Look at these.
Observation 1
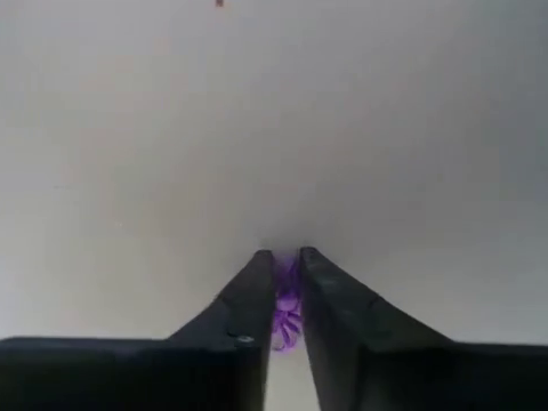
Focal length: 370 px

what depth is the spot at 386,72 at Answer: 9.1 cm or so.
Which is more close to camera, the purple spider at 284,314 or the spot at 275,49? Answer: The spot at 275,49 is nearer the lens.
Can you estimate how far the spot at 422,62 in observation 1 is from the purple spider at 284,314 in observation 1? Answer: That's roughly 7.9 cm.
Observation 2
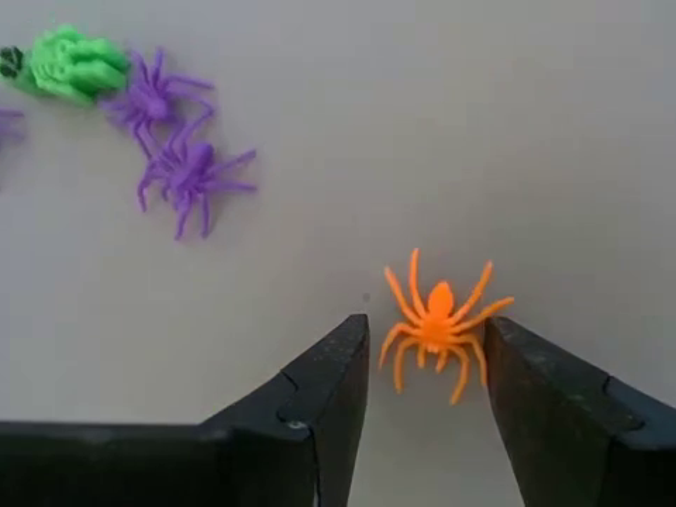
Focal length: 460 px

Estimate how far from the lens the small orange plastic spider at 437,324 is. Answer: The depth is 10.3 cm.
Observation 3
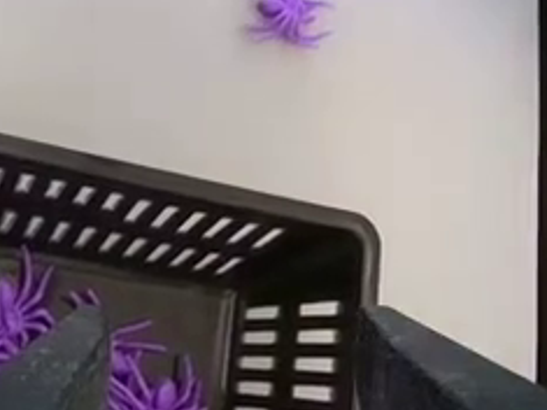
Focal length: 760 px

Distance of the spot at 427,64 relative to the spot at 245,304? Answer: About 12.9 cm apart.
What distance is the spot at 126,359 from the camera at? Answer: 21.3 cm from the camera.
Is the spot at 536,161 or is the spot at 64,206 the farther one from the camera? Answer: The spot at 536,161 is deeper.
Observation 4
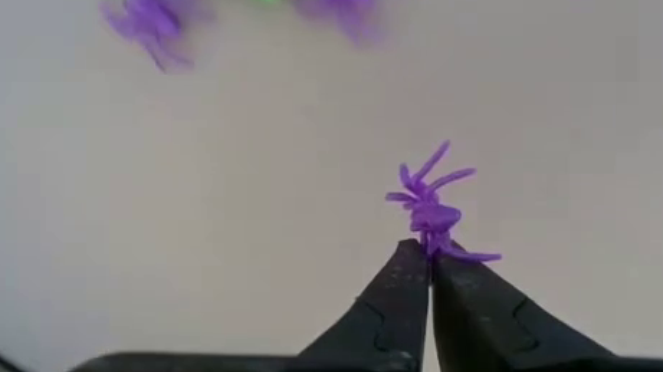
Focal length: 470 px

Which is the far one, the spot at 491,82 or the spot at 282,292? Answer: The spot at 282,292, it's more distant.
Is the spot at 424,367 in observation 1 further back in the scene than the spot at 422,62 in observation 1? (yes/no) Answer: No
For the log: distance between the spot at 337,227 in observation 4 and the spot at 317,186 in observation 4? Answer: About 1.7 cm.
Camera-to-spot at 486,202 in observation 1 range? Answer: I'd say 10.1 cm.
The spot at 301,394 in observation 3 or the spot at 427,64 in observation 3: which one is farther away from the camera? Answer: Farther: the spot at 427,64 in observation 3
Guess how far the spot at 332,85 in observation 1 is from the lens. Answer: It's 9.2 cm away.
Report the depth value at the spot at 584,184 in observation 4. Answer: Its depth is about 14.5 cm.
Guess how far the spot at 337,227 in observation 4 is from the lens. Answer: 16.3 cm.
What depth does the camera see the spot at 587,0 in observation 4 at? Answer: It's roughly 12.5 cm from the lens.
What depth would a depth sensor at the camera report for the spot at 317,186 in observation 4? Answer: About 15.8 cm.
